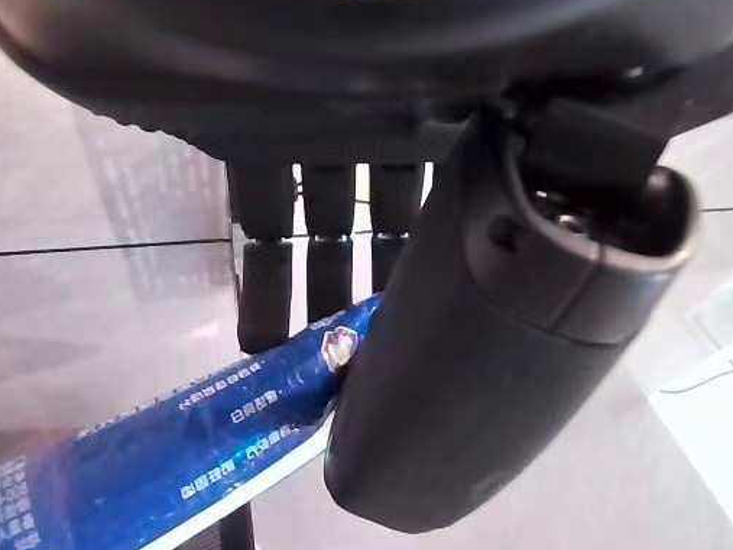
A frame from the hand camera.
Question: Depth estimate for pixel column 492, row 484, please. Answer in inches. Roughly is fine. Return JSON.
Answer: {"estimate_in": 3}

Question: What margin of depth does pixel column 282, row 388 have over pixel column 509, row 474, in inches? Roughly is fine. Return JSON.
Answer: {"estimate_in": 1}

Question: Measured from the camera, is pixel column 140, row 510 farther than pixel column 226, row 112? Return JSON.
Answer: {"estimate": true}

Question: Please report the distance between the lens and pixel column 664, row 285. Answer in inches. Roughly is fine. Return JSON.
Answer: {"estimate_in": 2}

